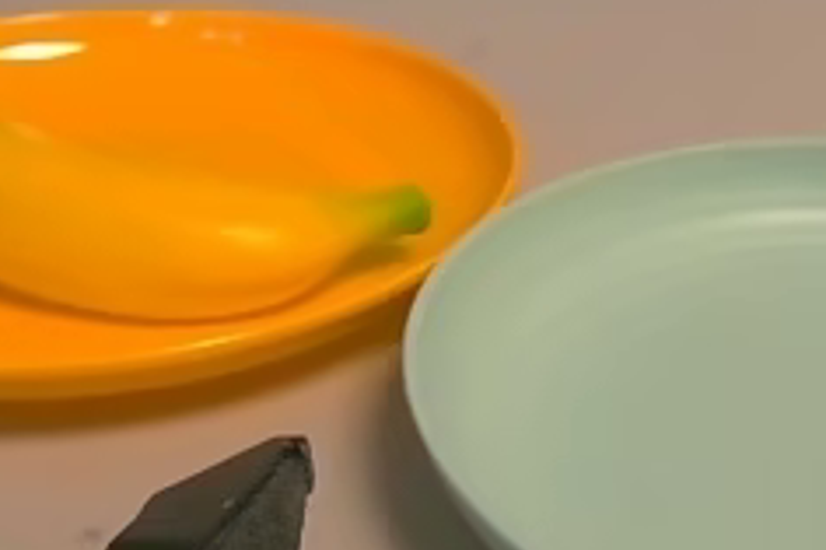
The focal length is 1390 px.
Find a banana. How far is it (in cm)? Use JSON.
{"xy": [71, 225], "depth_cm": 28.5}
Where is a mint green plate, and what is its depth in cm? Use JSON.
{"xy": [764, 401], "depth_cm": 28.7}
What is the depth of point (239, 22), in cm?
39.3
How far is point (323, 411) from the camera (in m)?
0.281
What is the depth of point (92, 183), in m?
0.287
